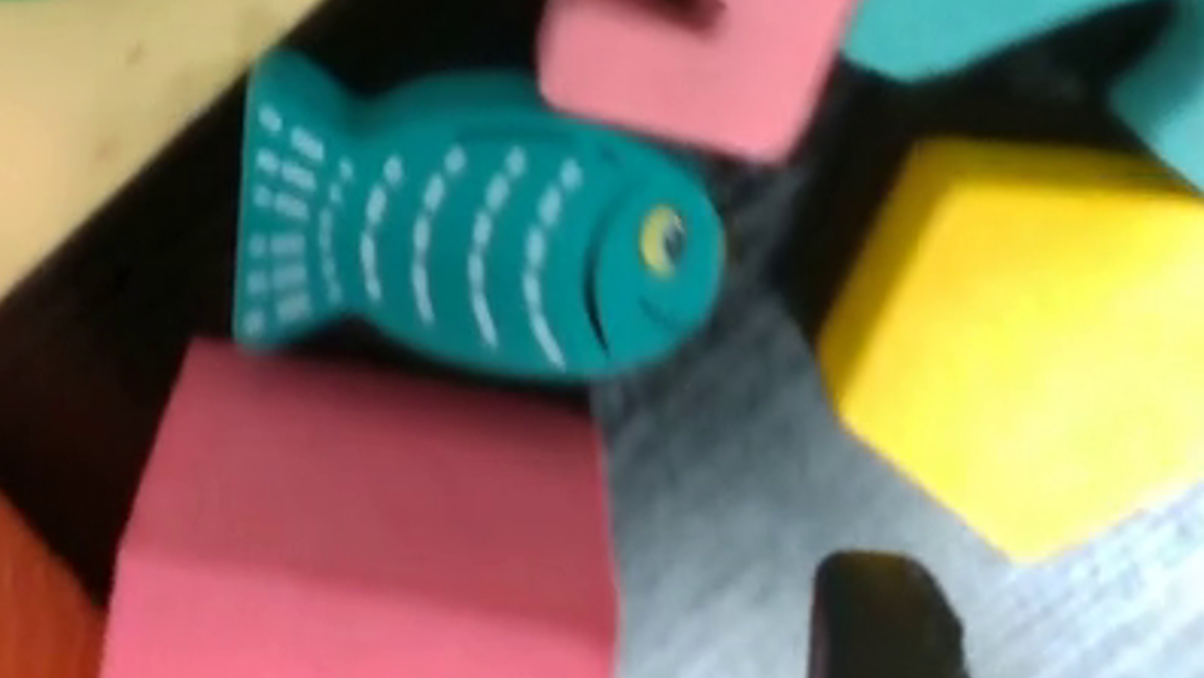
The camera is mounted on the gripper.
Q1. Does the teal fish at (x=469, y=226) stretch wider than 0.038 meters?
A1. no

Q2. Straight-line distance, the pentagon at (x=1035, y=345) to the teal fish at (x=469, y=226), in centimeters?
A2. The estimated distance from the teal fish at (x=469, y=226) to the pentagon at (x=1035, y=345) is 5 centimeters.

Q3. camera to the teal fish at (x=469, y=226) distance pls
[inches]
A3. The teal fish at (x=469, y=226) is at a depth of 6 inches.

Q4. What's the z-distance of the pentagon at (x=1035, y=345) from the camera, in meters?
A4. The pentagon at (x=1035, y=345) is at a depth of 0.15 meters.

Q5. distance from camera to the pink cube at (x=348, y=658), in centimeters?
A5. The pink cube at (x=348, y=658) has a depth from the camera of 13 centimeters.

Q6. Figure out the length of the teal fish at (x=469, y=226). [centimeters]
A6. Along its longest axis, the teal fish at (x=469, y=226) measures 4 centimeters.

